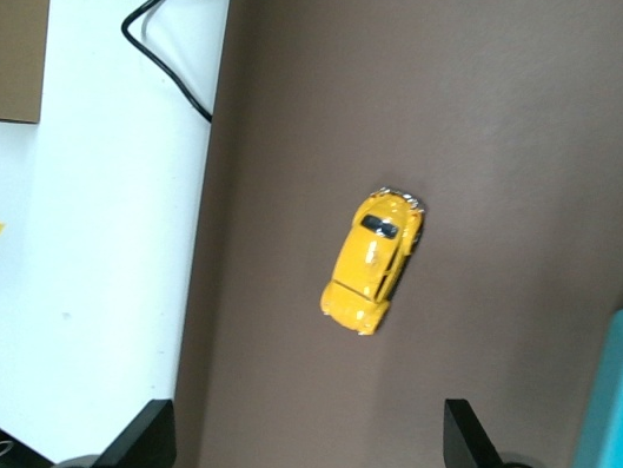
[request] Does the camera see pixel column 90, row 231 from a shorter distance than pixel column 527, row 377?
[reply] Nope.
[request] Does the camera see pixel column 291, row 193 from a shorter distance than pixel column 392, row 25?
[reply] Nope.
[request] Does the camera see pixel column 151, row 231 from a shorter distance than pixel column 45, row 395?
[reply] Yep.
[request] Find the depth of pixel column 73, row 330.
[reply] Looks like 51.1 centimetres.
[request] In three-dimensional space, how far apart are pixel column 45, row 395 and pixel column 392, row 25?
[reply] roughly 54.6 centimetres
[request] Could you work out the distance between pixel column 73, row 330 and pixel column 291, row 193?
[reply] Estimated: 31.3 centimetres.
